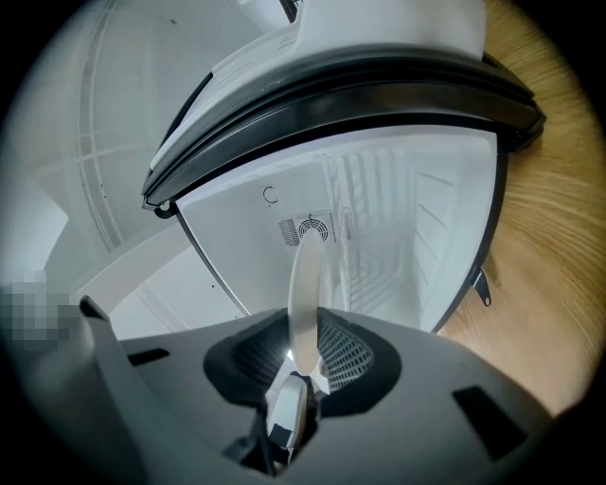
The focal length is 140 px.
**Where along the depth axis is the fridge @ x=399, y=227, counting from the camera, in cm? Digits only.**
32

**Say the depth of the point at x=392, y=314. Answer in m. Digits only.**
0.29

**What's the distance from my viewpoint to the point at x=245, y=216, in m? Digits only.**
0.34

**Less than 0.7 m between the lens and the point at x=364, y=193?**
Yes.

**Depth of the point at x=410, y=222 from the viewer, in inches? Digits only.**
12

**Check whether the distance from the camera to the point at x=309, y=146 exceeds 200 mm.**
No.

